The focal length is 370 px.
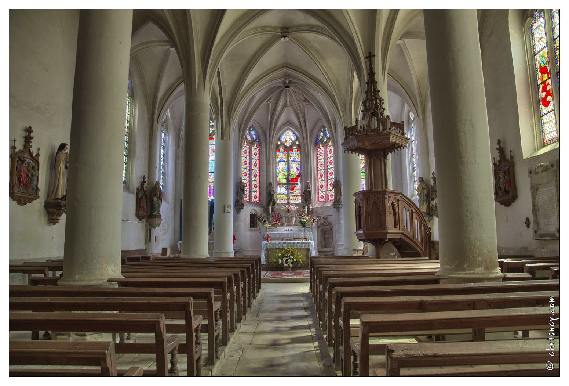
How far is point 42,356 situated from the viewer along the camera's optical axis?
5.90ft

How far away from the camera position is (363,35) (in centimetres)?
1210

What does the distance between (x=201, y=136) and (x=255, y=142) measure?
1318 cm

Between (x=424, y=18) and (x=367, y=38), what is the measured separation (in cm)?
773

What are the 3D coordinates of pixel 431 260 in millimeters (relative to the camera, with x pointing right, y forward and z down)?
(2914, 7391, 1337)

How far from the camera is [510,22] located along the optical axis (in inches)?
383

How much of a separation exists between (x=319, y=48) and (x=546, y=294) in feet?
50.2

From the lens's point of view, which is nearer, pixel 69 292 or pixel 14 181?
pixel 69 292

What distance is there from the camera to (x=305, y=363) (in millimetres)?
3715

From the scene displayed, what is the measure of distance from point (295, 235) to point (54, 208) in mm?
11093

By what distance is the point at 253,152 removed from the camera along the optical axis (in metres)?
24.4

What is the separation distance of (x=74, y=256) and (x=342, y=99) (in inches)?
585

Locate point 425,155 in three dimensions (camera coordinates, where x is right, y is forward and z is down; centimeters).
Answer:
(615, 1630, -163)

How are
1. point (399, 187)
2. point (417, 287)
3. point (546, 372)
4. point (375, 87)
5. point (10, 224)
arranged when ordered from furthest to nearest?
point (399, 187) > point (375, 87) > point (10, 224) > point (417, 287) > point (546, 372)

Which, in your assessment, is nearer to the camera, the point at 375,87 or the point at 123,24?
the point at 123,24

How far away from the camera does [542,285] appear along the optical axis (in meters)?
3.29

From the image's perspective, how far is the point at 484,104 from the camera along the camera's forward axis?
14.7 feet

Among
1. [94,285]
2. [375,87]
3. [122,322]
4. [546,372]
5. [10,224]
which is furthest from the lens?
[375,87]

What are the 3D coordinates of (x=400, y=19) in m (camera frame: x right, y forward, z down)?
(3.60, 11.61, -5.40)

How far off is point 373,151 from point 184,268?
612cm

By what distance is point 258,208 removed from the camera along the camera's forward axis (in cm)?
2358

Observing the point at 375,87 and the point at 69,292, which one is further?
the point at 375,87

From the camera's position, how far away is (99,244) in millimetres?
4508
